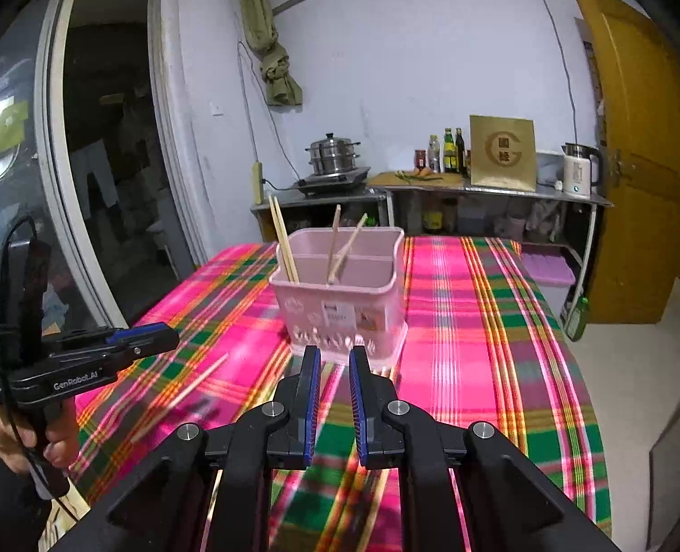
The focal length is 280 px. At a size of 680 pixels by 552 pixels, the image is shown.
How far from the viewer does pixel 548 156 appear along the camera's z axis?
977mm

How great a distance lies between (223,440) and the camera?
2.57 inches

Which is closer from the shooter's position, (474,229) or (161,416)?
(161,416)

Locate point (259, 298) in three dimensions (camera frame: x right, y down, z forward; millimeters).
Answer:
(-150, 42, 504)

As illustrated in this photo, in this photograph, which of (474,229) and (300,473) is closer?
(300,473)

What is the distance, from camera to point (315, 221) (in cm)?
154.3

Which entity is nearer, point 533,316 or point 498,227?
point 533,316

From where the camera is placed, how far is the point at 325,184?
1.283 metres

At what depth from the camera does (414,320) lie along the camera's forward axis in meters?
0.383

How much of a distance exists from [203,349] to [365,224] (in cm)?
104.1

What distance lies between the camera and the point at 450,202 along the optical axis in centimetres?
139.3

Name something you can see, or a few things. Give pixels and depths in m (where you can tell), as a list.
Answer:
- caddy (339, 298): 0.286 m
- kettle (578, 170)
- glass door (87, 186)

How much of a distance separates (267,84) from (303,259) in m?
1.638

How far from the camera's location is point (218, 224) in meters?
1.253

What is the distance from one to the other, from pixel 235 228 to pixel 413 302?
1175 mm

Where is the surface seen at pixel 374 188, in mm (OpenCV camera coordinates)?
(152, -387, 1178)

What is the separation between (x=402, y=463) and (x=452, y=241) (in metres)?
0.621

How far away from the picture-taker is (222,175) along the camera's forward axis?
4.014 ft
